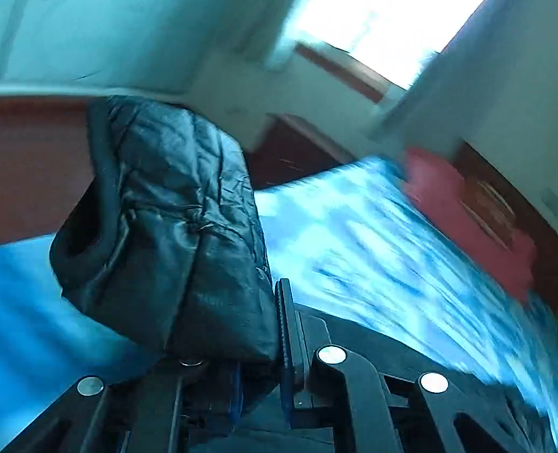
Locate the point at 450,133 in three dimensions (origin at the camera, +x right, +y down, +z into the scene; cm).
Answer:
(94.0, -49.1, 156.3)

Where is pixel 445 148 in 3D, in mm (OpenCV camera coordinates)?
(912, -411, 1602)

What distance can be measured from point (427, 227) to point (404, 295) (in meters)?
0.687

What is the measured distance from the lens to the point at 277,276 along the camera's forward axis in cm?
39.7

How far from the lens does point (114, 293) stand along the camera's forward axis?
0.262 ft

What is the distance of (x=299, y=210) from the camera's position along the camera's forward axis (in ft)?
1.956

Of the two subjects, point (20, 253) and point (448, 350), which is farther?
point (448, 350)

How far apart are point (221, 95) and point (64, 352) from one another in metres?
2.273

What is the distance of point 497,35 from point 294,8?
1233mm

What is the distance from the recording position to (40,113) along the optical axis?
140.8 cm

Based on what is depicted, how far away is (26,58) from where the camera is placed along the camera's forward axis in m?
1.121

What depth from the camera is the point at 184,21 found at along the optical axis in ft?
5.793

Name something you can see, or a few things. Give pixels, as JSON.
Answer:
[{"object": "jacket", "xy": [172, 227]}]

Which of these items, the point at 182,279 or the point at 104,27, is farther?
the point at 104,27

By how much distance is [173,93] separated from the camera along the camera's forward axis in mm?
2218

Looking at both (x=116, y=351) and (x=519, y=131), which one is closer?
(x=116, y=351)

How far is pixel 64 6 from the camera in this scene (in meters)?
1.071

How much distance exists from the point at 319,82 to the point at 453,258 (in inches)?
53.19
